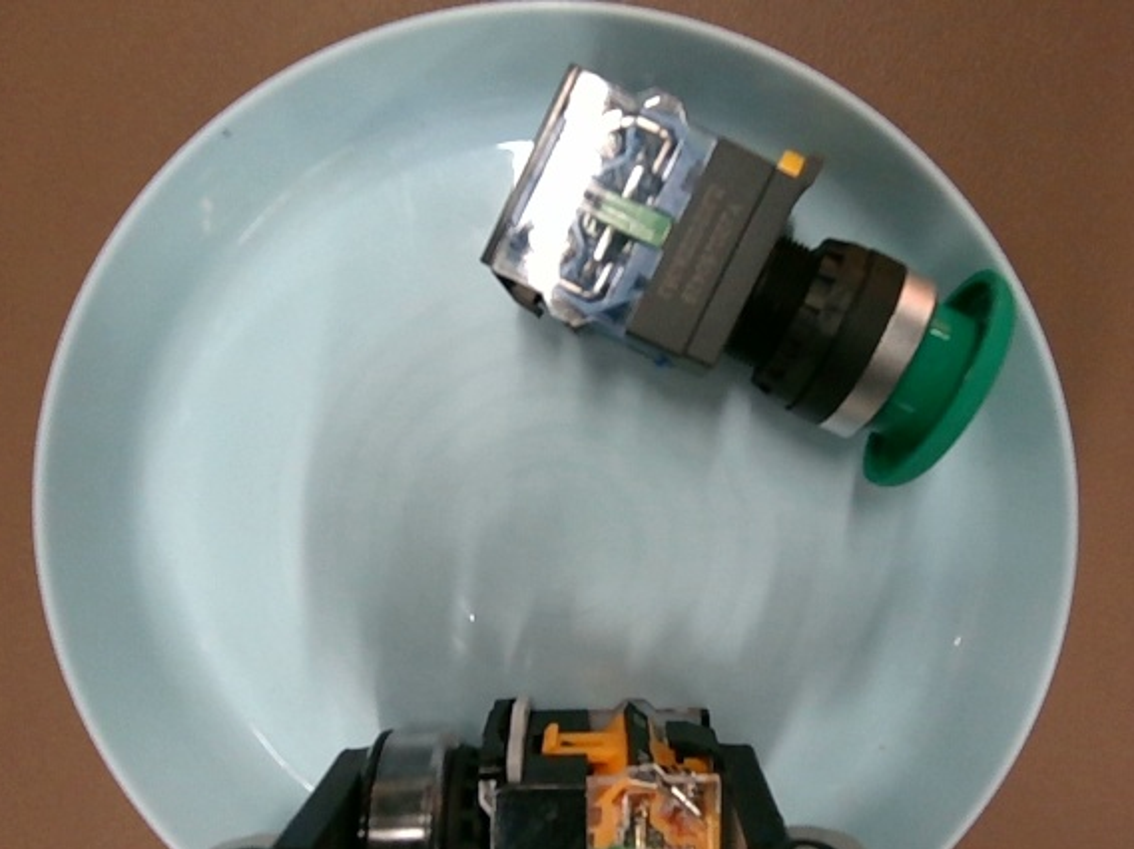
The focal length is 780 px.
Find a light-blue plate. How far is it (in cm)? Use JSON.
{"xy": [311, 499], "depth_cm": 15.3}
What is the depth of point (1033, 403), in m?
0.13
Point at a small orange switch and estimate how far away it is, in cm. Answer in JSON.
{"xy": [602, 838], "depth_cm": 13.1}
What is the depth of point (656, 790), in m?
0.13
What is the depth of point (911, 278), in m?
0.12
